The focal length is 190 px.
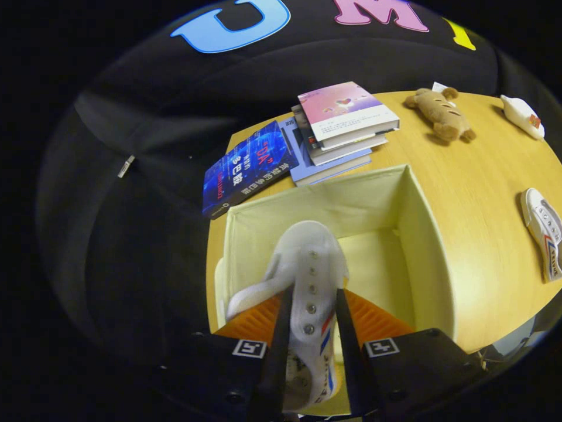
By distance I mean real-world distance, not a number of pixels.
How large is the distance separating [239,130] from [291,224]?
588 millimetres

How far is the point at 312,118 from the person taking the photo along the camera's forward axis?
333 mm

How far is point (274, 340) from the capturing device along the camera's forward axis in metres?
0.074

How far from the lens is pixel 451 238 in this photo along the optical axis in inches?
8.48

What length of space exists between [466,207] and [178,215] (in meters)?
0.908

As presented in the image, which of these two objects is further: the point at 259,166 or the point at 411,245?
the point at 259,166

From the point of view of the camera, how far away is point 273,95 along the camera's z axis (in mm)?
531

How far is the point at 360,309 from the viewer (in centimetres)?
9.6

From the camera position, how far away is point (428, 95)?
28.3cm

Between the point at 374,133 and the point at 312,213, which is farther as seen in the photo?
the point at 374,133

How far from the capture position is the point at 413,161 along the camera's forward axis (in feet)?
0.983

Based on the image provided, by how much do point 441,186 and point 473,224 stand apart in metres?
0.102

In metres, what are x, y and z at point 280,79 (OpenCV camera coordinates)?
(-0.029, -0.472, 0.468)

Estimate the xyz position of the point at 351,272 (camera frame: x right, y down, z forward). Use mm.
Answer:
(106, 108, 267)

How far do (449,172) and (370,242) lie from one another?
9.08 inches

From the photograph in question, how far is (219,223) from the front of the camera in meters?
0.450

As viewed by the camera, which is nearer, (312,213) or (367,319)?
(367,319)

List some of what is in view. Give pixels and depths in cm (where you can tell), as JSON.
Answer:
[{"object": "open pale yellow storage box", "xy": [425, 258], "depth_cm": 14.3}, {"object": "dark blue book", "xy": [244, 167], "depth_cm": 40.4}, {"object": "white shoe", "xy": [310, 275]}, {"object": "wooden table", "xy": [481, 176]}, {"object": "brown plush toy", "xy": [441, 114], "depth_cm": 25.4}]
